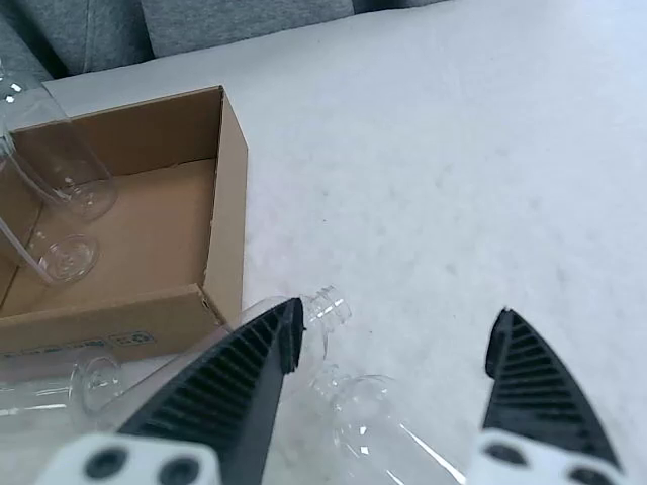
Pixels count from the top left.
<question>What's the distance to the surface at 91,331 from the camera position?</question>
<answer>roughly 220 mm</answer>
<question>What's the distance to the surface at 455,215 from the camera position?</question>
<answer>roughly 256 mm</answer>
<question>What's the distance to the surface at 465,354 from the camera position?</question>
<answer>roughly 210 mm</answer>
